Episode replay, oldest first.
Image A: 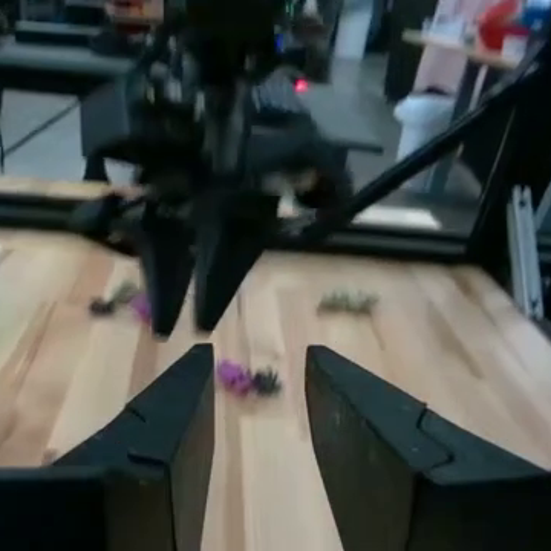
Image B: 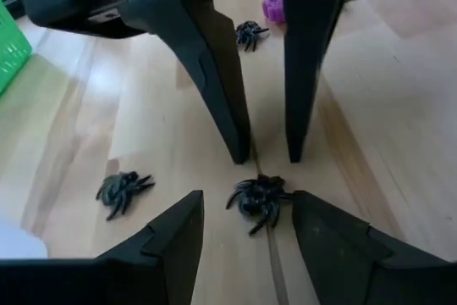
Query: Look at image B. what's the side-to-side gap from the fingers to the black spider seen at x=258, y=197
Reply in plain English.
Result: Estimate: 4mm to the right.
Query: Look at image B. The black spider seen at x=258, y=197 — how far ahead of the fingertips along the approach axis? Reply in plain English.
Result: Roughly 6mm ahead of the tips.
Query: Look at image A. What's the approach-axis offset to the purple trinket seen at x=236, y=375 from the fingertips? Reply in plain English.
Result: 249mm along the approach axis.
